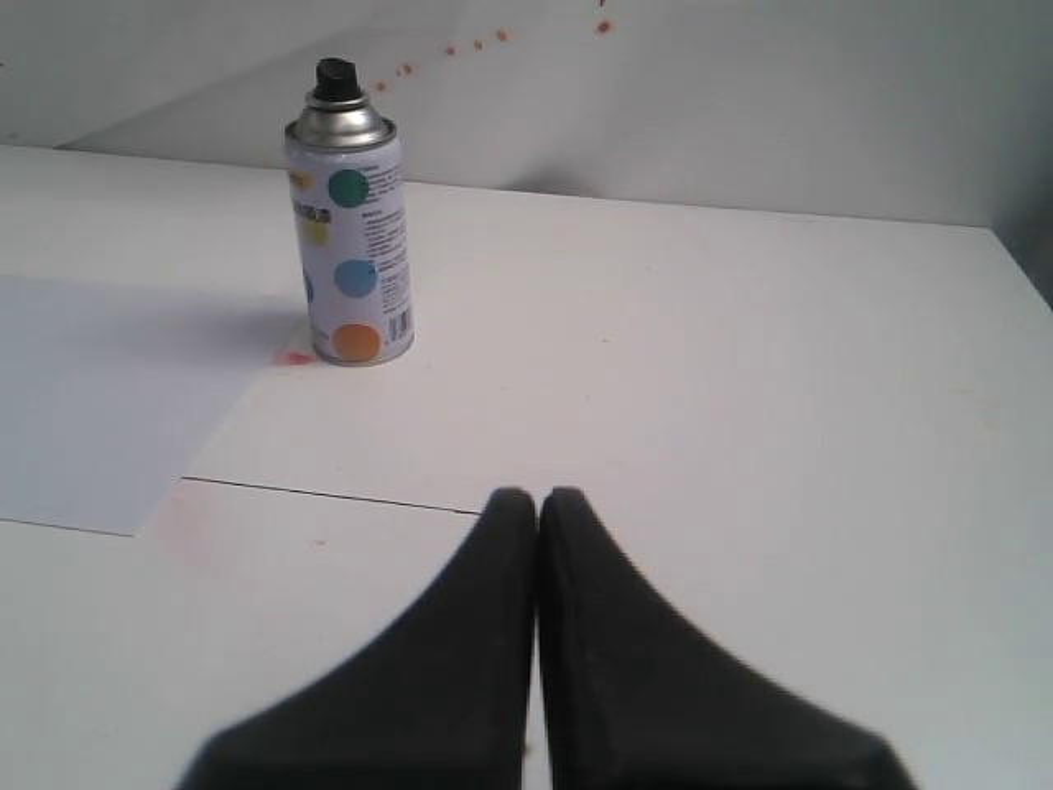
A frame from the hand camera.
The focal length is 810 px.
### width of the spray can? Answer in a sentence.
For the spray can, the width is 0.06 m.

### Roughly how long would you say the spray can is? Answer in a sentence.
In real life, the spray can is about 0.17 m long.

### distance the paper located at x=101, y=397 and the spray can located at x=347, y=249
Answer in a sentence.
The paper and the spray can are 0.16 m apart.

